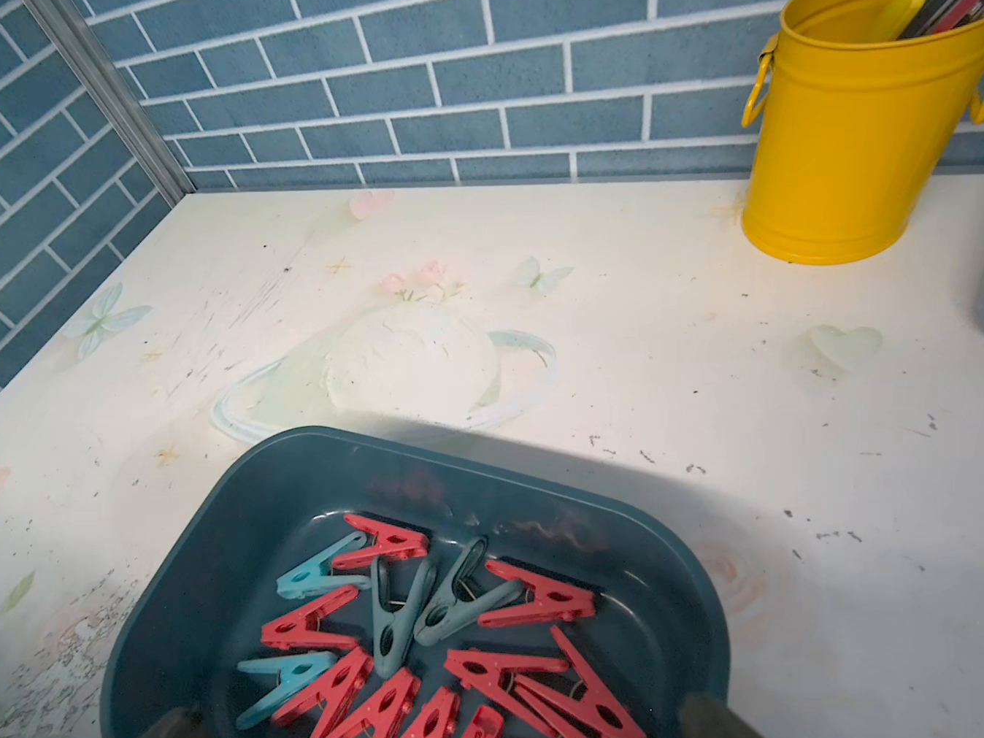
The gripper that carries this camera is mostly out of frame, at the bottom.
the dull teal clothespin near (295,669) distance from fingertips: 7.5 inches
side shift to align with the red clothespin near (563,601): 2.5 inches to the right
fingers to the red clothespin near (563,601) forward along the gripper's pointing direction: 4.7 inches
